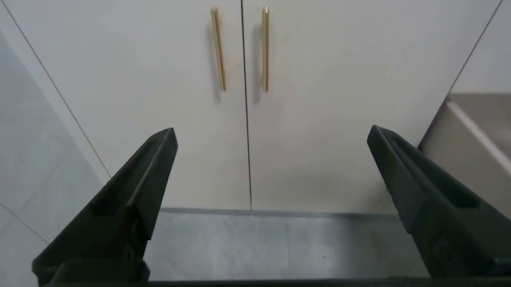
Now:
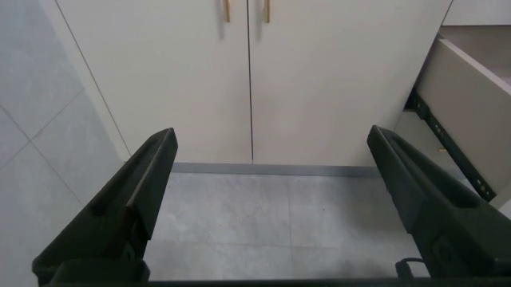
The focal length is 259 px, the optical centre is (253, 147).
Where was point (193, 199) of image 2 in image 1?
[190, 243]
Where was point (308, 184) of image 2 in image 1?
[308, 227]
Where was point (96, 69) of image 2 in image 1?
[86, 127]
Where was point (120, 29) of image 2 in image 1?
[110, 92]
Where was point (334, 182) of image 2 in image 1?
[336, 226]
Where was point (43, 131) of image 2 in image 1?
[29, 201]
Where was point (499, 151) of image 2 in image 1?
out of view
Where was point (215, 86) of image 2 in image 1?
[211, 144]
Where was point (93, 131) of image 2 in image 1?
[85, 184]
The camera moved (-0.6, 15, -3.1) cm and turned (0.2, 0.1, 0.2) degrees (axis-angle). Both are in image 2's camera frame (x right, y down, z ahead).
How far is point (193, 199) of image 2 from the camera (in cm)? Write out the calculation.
In image 1: (190, 243)
Lens distortion: small
Without the rotation = (190, 243) rotated by (-0.2, -0.1, -0.2) degrees = (190, 244)
Shift in y = 244 − 199 = 45 px
Pixels from centre = 244 − 147 = 97 px
Depth = (focal length × move down − pixels from centre × move ahead) / shift = (259 × 15 − 97 × (-3.1)) / 45 = (3885 − (-300.7)) / 45 = 4185.7 / 45 = 93.0 cm
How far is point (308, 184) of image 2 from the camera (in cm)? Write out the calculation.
In image 1: (308, 227)
Lens distortion: small
Without the rotation = (308, 227) rotated by (-0.2, -0.1, -0.2) degrees = (308, 228)
Shift in y = 228 − 184 = 44 px
Pixels from centre = 228 − 147 = 81 px
Depth = (focal length × move down − pixels from centre × move ahead) / shift = (259 × 15 − 81 × (-3.1)) / 44 = (3885 − (-251.1)) / 44 = 4136.1 / 44 = 94.0 cm
